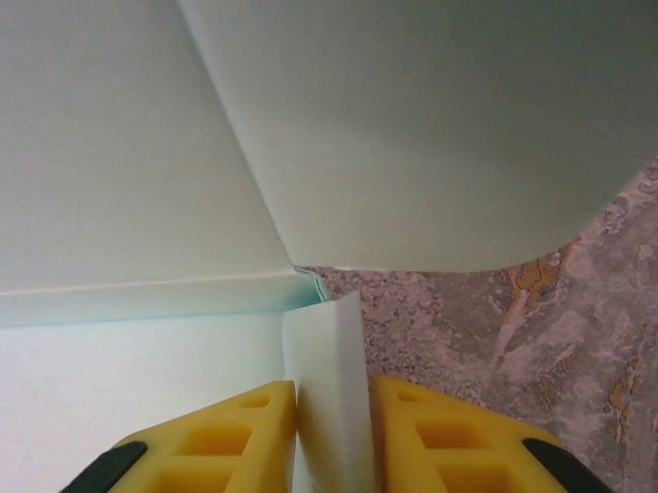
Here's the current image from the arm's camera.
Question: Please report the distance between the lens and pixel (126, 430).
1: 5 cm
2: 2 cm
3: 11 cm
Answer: 3

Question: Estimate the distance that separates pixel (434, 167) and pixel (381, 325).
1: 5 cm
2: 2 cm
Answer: 1

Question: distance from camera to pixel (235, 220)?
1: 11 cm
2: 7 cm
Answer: 1

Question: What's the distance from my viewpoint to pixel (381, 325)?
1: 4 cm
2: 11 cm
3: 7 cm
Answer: 2

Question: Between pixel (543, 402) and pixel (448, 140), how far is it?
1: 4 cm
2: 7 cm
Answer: 2

